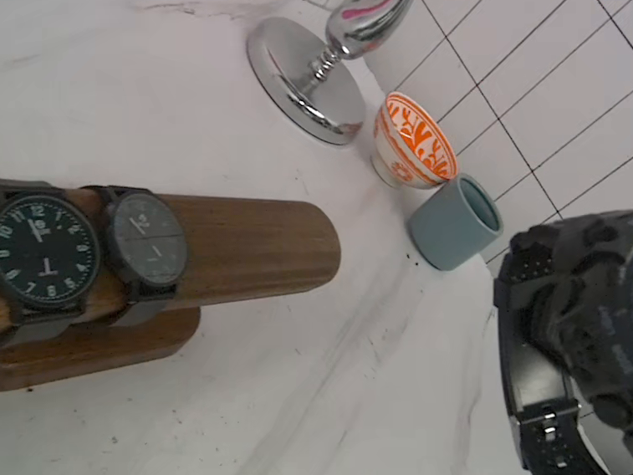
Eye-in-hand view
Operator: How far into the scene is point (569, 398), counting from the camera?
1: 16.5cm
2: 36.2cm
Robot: 1
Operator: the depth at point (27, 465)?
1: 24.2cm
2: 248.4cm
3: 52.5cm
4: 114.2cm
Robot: 1
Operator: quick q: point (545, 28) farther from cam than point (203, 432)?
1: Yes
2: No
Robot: 1
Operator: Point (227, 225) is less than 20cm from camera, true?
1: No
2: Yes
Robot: 1
